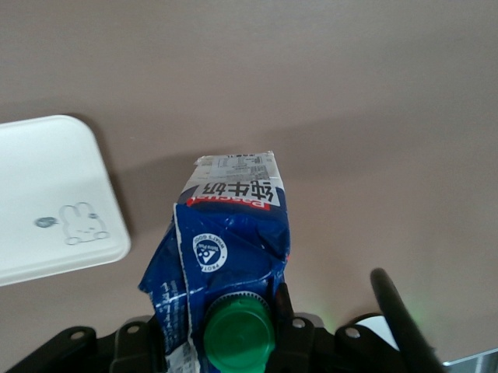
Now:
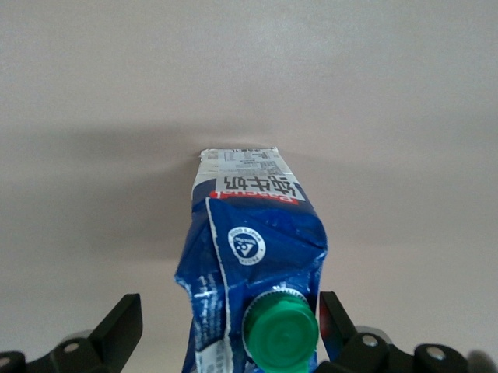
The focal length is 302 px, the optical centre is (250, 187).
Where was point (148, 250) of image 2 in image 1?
[346, 182]
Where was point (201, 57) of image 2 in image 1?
[384, 45]
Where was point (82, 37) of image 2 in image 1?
[313, 46]
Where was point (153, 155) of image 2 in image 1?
[353, 116]
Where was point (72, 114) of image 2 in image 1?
[305, 98]
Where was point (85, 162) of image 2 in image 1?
[311, 128]
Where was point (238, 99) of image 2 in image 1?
[405, 68]
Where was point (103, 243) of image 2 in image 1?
[319, 182]
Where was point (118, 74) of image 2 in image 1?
[334, 66]
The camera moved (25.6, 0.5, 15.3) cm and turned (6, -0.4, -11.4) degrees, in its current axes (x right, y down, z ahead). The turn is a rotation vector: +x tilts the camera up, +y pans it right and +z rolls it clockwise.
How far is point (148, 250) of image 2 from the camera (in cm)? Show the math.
In image 1: (346, 182)
Lens distortion: small
With the camera's turn undone = (346, 182) rotated by (-6, 0.4, 11.4) degrees = (345, 233)
Disparity in x = 345 - 148 = 197 px
Pixels from centre = 345 - 250 = 95 px
Depth = (focal length × move right - pixels from centre × move ahead) / disparity = (302 × 25.6 - 95 × 15.3) / 197 = (7731.2 - 1453.5) / 197 = 6277.7 / 197 = 31.9 cm
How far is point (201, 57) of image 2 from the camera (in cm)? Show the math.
In image 1: (384, 45)
Lens distortion: small
With the camera's turn undone = (384, 45) rotated by (-6, 0.4, 11.4) degrees = (403, 109)
Disparity in x = 403 - 201 = 202 px
Pixels from centre = 403 - 250 = 153 px
Depth = (focal length × move right - pixels from centre × move ahead) / disparity = (302 × 25.6 - 153 × 15.3) / 202 = (7731.2 - 2340.9) / 202 = 5390.3 / 202 = 26.7 cm
